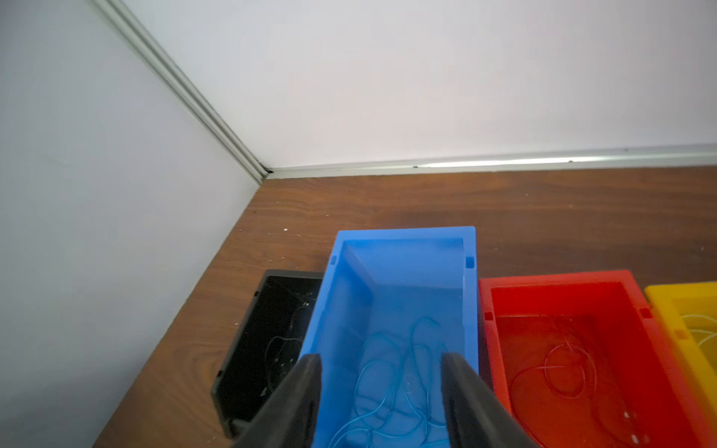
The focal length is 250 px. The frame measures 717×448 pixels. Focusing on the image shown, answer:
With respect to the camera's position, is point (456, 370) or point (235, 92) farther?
point (235, 92)

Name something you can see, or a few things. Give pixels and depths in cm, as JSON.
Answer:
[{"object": "red bin", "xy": [558, 277], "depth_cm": 23.3}, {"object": "blue bin", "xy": [405, 232], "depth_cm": 27.2}]

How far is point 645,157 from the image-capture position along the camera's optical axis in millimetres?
355

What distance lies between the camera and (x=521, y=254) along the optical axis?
333mm

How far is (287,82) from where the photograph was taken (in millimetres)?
445

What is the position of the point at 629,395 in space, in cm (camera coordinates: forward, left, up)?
(21.5, -22.4, -13.7)

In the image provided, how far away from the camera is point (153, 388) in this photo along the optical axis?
392 mm

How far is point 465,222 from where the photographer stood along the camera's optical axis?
389 millimetres

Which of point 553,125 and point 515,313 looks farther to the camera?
point 553,125

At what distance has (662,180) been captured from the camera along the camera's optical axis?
0.332 meters

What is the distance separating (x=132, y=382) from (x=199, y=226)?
288 mm

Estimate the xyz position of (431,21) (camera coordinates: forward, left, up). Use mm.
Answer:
(314, -77, 239)

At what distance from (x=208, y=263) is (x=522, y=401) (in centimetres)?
61.3

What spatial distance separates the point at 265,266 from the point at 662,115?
2.026ft

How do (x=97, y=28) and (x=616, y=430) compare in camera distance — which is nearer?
(x=616, y=430)

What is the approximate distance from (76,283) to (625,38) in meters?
0.798

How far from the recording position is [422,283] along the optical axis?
319 mm

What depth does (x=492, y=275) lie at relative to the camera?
32.9cm
